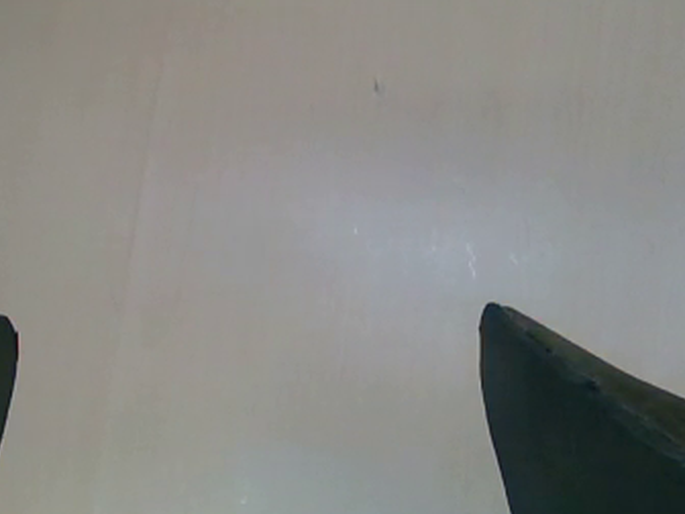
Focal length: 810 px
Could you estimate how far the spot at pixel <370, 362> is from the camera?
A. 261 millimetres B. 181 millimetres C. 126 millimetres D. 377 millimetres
D
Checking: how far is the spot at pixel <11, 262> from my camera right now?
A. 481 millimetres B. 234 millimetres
A
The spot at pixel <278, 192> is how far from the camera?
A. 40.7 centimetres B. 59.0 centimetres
A
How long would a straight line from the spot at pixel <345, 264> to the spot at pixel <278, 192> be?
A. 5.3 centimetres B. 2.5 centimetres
A
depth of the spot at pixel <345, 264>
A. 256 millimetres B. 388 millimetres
B
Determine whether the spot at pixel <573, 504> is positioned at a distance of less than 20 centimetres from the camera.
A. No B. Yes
B
